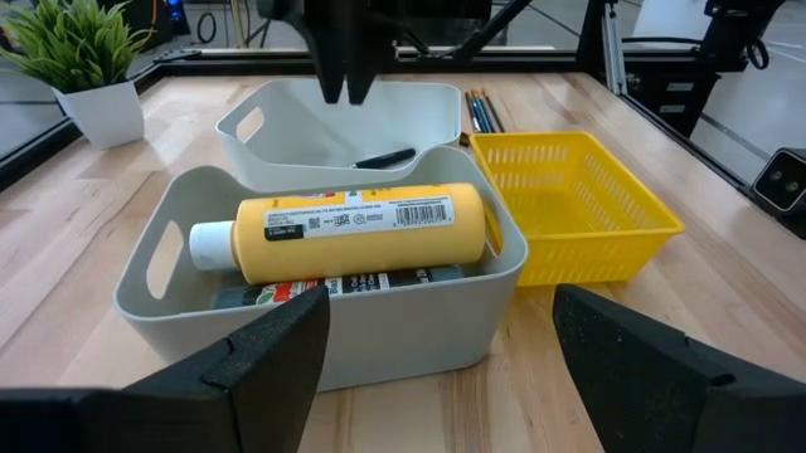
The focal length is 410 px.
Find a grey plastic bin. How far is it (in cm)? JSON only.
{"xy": [409, 331], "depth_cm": 20.5}
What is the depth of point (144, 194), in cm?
39.4
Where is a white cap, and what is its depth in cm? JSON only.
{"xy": [210, 234], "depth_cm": 22.6}
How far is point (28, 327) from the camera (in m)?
0.265
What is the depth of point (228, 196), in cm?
28.5
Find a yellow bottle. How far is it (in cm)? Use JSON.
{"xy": [340, 233], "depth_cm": 22.1}
